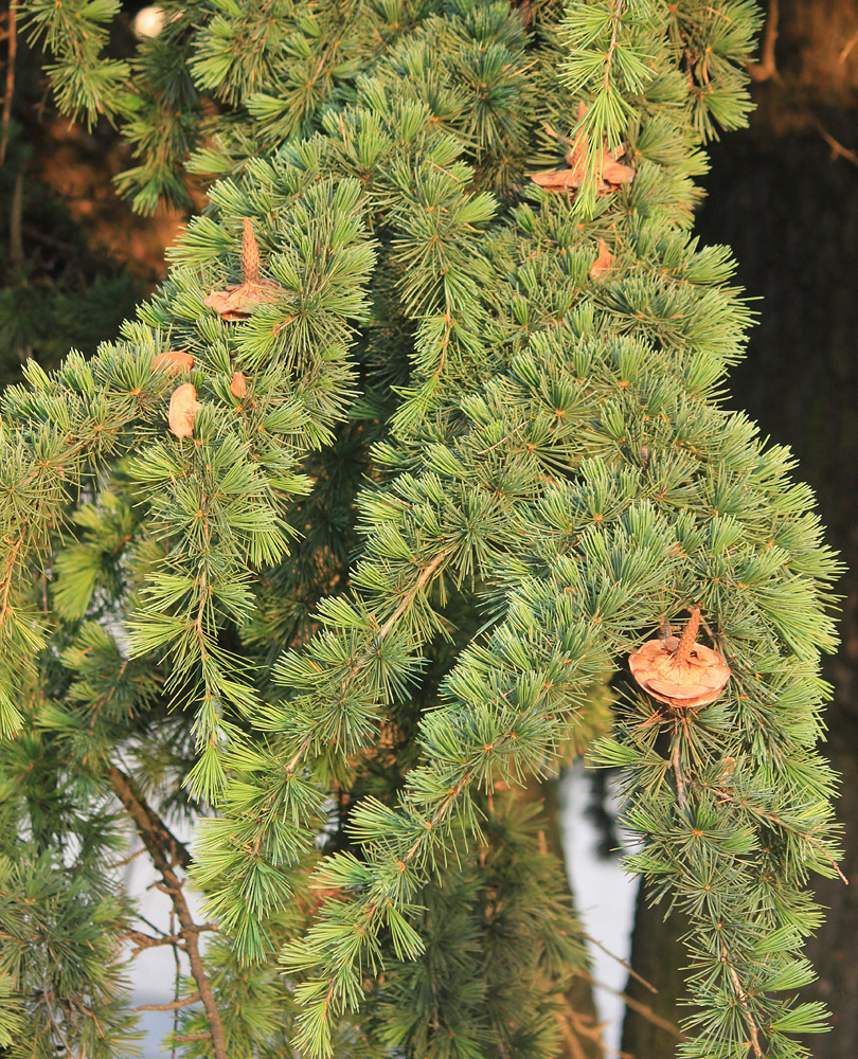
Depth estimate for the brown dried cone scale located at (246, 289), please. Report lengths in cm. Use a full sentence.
Seen from the camera, the brown dried cone scale located at (246, 289) lies at a depth of 88.2 cm.

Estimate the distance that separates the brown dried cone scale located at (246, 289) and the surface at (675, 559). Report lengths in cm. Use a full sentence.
The direct distance between the brown dried cone scale located at (246, 289) and the surface at (675, 559) works out to 28.9 cm.

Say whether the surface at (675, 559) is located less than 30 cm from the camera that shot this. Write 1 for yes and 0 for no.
0

